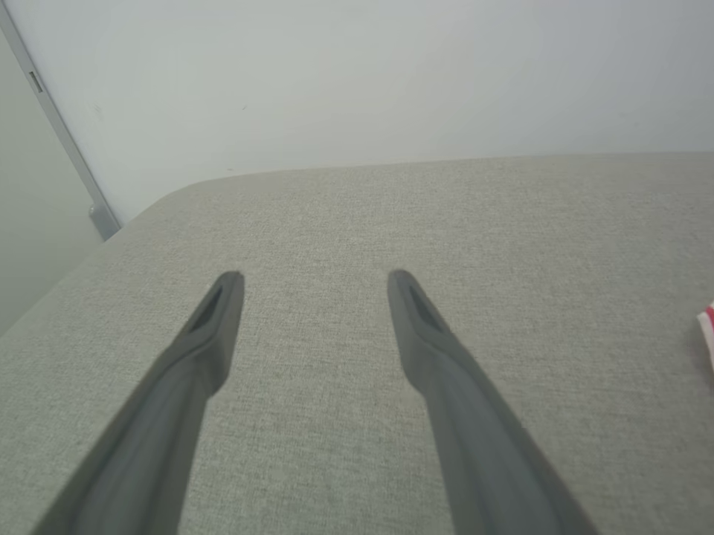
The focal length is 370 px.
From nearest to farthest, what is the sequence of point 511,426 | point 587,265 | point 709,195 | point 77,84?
point 511,426
point 587,265
point 709,195
point 77,84

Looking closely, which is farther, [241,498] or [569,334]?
[569,334]

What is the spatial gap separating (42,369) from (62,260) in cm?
63.1

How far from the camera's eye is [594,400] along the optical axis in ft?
0.598

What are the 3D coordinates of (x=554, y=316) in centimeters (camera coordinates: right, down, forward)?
(11.5, 2.9, 22.1)

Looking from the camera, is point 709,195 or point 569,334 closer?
point 569,334

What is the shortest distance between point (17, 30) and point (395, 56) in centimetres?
69.6

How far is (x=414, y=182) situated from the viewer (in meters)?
0.395

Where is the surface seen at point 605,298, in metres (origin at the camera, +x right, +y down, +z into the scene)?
(0.149, 0.018, 0.227)

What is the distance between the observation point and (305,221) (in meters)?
0.346

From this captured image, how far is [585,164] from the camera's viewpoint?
382 mm

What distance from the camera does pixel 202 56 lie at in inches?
22.79

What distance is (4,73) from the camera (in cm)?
57.3

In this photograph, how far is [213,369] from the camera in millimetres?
80

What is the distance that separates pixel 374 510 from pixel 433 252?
0.177 m

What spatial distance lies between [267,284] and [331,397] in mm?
110

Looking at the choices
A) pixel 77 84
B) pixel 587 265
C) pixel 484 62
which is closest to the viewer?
pixel 587 265

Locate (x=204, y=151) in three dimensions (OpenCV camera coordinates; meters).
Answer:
(-0.305, -0.231, 0.693)

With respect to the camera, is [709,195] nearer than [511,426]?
No

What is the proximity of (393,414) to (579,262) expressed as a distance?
166 millimetres

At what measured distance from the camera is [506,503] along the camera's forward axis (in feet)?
0.181

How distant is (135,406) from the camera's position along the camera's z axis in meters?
0.063

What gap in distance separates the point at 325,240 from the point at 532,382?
7.34 inches
